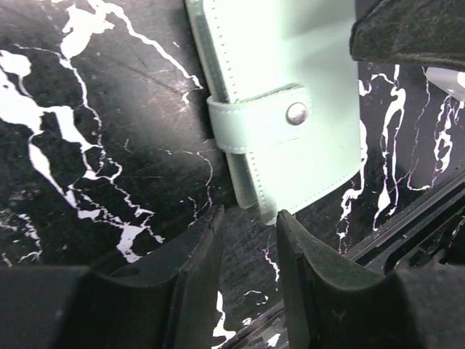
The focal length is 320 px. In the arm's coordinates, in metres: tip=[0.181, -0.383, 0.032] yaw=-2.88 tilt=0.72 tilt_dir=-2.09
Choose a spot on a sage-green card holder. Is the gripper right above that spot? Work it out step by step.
Sage-green card holder: pixel (279, 65)
Going straight down, the gripper lands at: (233, 202)
Error right in the image ≈ 0.011 m
Error up in the image ≈ 0.067 m
Image right, in the arm's axes = (cos(yaw), sin(yaw)) = (cos(-2.88), sin(-2.88)) = (-0.966, -0.259)
Image up, in the arm's axes = (-sin(yaw), cos(yaw)) = (0.259, -0.966)
Move = error right × image right + error up × image up = 0.011 × (-0.966, -0.259) + 0.067 × (0.259, -0.966) = (0.007, -0.068) m
Target = tip + move = (0.181, -0.383) + (0.007, -0.068) = (0.188, -0.451) m
Length of the move = √(0.007² + (-0.068)²) = 0.068 m
Lined up (within 0.02 m)? 0.068 ≥ 0.02, so no
